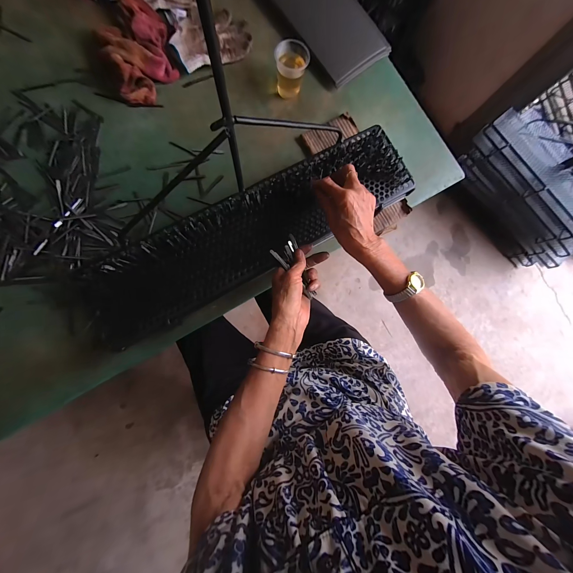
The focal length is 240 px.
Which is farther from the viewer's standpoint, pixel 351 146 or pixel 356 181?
pixel 351 146

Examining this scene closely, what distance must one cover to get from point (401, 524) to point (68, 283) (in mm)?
565

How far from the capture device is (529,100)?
97.5 cm

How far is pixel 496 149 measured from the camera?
0.949 metres

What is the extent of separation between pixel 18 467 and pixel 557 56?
8.331 ft

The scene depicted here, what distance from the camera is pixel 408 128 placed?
566mm

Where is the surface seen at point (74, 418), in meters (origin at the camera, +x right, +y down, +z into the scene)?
(-0.805, 0.502, 0.927)

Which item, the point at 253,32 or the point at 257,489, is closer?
the point at 257,489

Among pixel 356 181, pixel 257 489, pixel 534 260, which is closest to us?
pixel 257 489

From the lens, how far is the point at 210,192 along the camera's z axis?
494mm

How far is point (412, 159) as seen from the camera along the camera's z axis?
57.1 centimetres

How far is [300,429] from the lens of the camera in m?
0.354

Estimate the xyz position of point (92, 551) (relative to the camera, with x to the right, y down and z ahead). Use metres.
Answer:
(-0.723, 0.992, 0.910)

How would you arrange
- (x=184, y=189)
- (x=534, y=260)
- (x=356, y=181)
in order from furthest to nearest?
(x=534, y=260)
(x=184, y=189)
(x=356, y=181)

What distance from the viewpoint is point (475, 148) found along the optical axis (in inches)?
40.76

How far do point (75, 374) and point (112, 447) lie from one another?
0.771 metres

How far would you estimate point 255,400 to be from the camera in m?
0.317

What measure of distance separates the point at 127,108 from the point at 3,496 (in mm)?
1420

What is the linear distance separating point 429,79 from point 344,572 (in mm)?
1685

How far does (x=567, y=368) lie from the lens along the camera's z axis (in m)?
1.240

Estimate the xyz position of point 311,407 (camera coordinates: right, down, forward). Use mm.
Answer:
(39, 189, 381)

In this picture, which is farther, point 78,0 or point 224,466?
point 78,0

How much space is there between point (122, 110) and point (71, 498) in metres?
1.344
